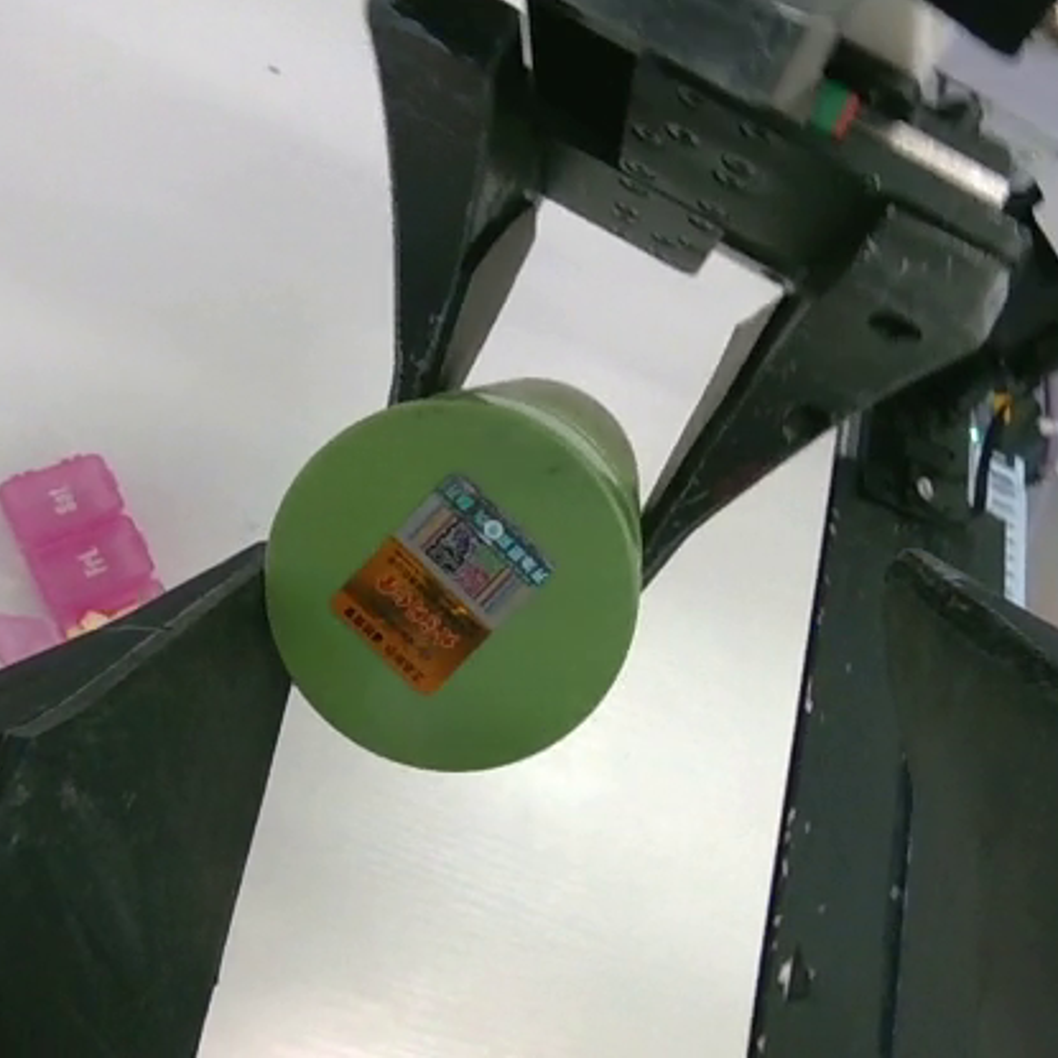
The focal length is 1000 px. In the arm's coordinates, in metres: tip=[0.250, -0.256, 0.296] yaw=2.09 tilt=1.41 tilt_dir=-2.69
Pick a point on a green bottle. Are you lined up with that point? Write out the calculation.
Green bottle: pixel (455, 546)
Going straight down, the gripper lands at: (585, 575)
Error right in the image: about -0.023 m
Error up in the image: about -0.005 m (measured parallel to the ground, though from here the point appears above the landing spot)
Image right, in the arm's axes = (cos(yaw), sin(yaw)) = (cos(2.09), sin(2.09)) = (-0.496, 0.868)
Image up, in the arm's axes = (-sin(yaw), cos(yaw)) = (-0.868, -0.496)
Move = error right * image right + error up * image up = -0.023 * (-0.496, 0.868) + (-0.005) * (-0.868, -0.496) = (0.016, -0.017) m
New position = tip + move = (0.250, -0.256) + (0.016, -0.017) = (0.266, -0.273) m
Length of the move = sqrt(0.016^2 + (-0.017)^2) = 0.023 m
Lined up (within 0.02 m)? 0.023 >= 0.02, so no
